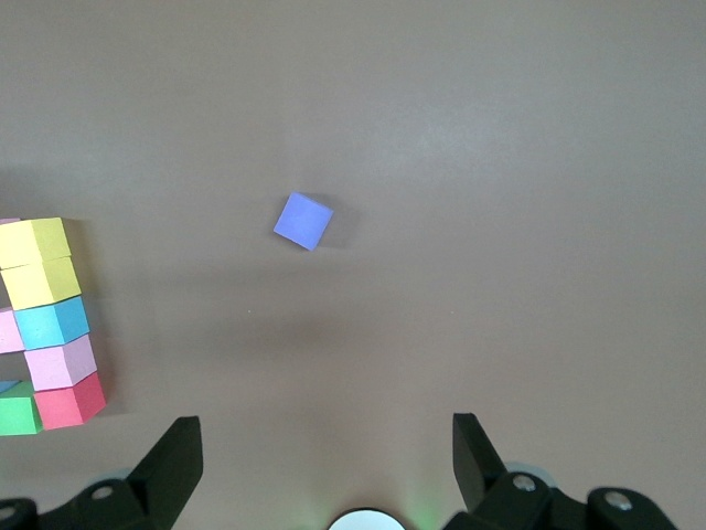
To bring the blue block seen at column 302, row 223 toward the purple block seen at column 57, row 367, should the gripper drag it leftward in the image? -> yes
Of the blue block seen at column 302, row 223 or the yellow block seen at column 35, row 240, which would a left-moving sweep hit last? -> the yellow block
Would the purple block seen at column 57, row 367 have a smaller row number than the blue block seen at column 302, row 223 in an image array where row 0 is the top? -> no
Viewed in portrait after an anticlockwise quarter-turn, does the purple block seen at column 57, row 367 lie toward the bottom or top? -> bottom
